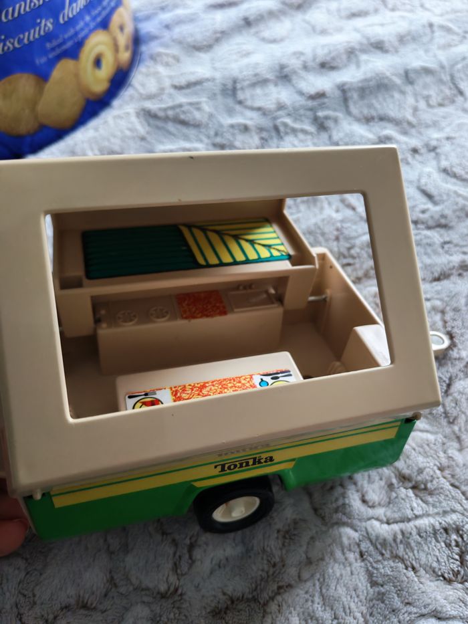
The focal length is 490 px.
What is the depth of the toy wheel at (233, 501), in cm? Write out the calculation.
Endpoints: (196, 516), (274, 498)
Actual size ~ 4.8 cm
Apparent size = sqrt((274 - 196)**2 + (516 - 498)**2) = 80 px
Distance = focal length * actual size / apparent size = 490 * 4.8 / 80 = 29.4 cm
